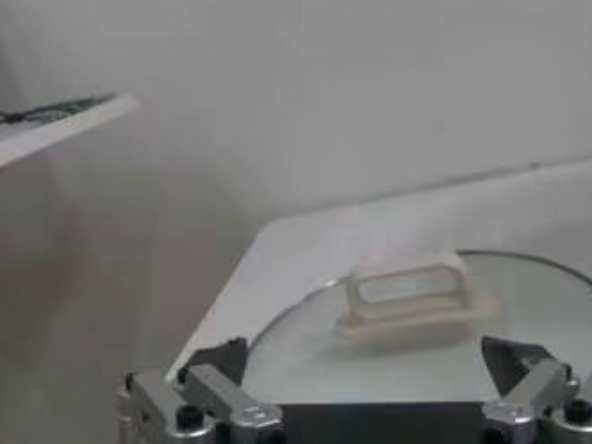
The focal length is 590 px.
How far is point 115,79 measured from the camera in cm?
77.7

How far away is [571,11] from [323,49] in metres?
0.289

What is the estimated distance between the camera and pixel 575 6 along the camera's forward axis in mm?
636

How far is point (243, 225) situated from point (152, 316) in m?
0.215

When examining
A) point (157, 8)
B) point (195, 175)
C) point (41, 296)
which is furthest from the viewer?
point (41, 296)

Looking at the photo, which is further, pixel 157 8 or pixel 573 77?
pixel 157 8

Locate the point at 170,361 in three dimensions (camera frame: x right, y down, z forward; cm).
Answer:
(-19.3, 21.5, 92.7)

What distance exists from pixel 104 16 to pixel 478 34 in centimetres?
46.4

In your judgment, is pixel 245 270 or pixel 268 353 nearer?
pixel 268 353

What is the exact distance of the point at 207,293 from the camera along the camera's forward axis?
2.851 feet

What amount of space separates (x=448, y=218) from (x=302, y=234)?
0.587 feet

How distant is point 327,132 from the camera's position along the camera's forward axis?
0.749 m

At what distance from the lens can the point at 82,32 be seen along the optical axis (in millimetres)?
761

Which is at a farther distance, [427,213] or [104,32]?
[104,32]

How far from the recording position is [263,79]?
2.424 ft

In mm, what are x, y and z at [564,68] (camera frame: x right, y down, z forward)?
(316, -180, 664)

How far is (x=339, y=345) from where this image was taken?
18.06 inches

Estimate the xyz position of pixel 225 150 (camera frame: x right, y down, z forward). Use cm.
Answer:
(-9.2, -9.5, 78.5)

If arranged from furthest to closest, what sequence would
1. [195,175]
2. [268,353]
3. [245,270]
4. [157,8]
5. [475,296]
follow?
[195,175]
[157,8]
[245,270]
[268,353]
[475,296]

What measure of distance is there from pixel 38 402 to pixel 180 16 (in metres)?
0.685

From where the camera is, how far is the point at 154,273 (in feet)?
2.872

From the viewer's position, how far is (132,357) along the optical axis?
3.080ft

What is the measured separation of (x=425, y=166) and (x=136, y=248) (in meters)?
0.429
